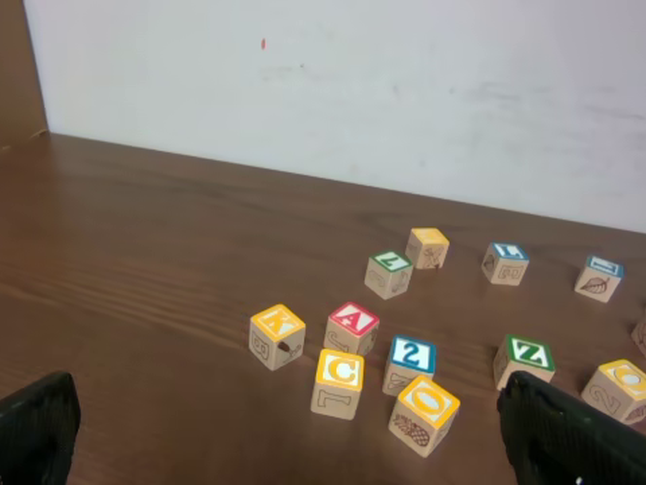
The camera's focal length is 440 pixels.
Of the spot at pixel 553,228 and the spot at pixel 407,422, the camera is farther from the spot at pixel 553,228.
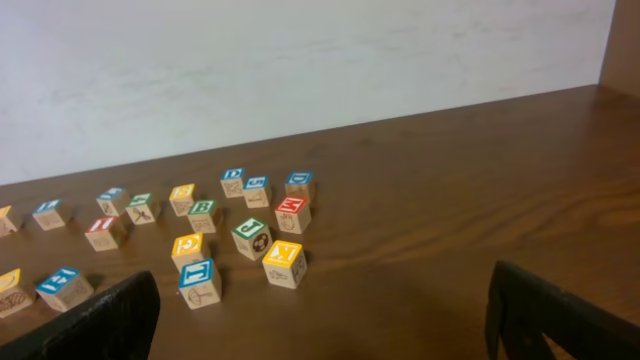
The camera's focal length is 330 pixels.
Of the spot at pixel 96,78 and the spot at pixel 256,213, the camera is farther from the spot at pixel 96,78.
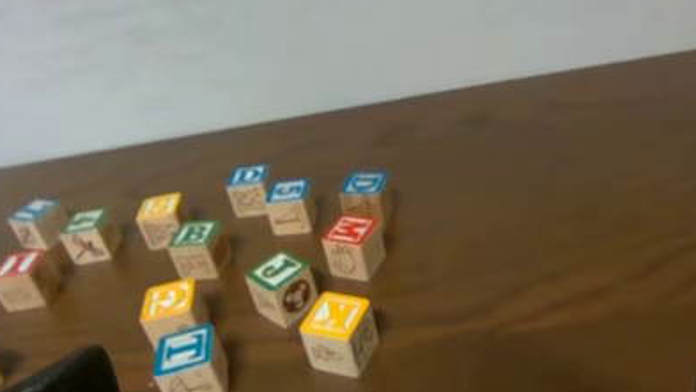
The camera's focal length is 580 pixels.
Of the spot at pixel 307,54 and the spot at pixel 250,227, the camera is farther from the spot at pixel 307,54.
